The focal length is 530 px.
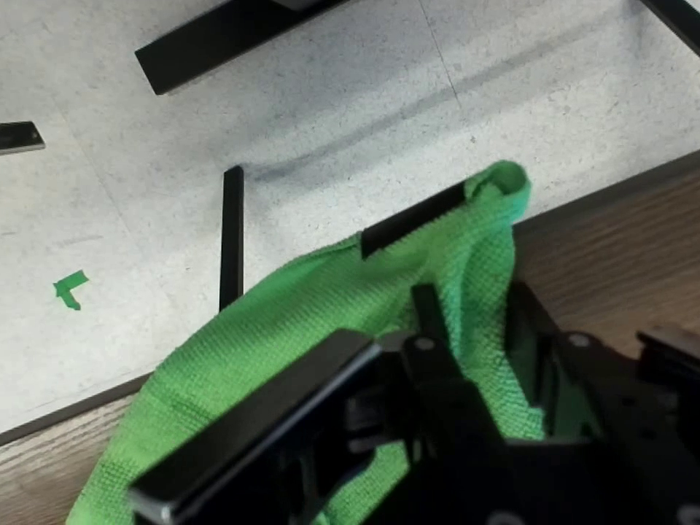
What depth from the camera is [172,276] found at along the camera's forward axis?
0.951 m

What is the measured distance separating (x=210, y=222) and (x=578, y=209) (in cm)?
80.9

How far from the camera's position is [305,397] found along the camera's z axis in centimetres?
10.4

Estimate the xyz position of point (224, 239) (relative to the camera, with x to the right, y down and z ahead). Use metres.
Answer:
(-0.177, -0.033, 0.775)

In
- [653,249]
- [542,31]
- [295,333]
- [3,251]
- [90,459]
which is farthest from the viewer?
[3,251]

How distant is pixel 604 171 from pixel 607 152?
27mm

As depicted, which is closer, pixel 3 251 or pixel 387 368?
pixel 387 368

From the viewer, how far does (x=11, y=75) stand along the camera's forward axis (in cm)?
88.4

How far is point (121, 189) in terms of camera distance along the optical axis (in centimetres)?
91.5

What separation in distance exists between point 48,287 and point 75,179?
0.714 ft

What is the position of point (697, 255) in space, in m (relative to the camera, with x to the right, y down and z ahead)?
(0.100, -0.002, 0.148)

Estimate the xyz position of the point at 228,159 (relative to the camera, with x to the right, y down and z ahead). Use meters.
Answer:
(-0.192, -0.164, 0.866)

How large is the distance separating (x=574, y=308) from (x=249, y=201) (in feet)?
2.515

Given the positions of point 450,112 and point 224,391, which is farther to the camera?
point 450,112

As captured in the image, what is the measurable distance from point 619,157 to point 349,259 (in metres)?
0.686

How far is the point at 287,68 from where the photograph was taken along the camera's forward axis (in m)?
0.804

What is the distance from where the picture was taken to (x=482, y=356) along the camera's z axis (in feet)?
0.517

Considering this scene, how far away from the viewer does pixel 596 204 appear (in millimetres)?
154

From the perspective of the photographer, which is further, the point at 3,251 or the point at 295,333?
the point at 3,251

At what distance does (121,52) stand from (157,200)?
0.755ft

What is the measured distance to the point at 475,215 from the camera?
0.513ft

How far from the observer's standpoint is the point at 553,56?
71.8 centimetres

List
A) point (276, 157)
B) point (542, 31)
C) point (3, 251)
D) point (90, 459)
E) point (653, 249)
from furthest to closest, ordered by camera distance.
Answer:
point (3, 251) > point (276, 157) > point (542, 31) > point (90, 459) > point (653, 249)
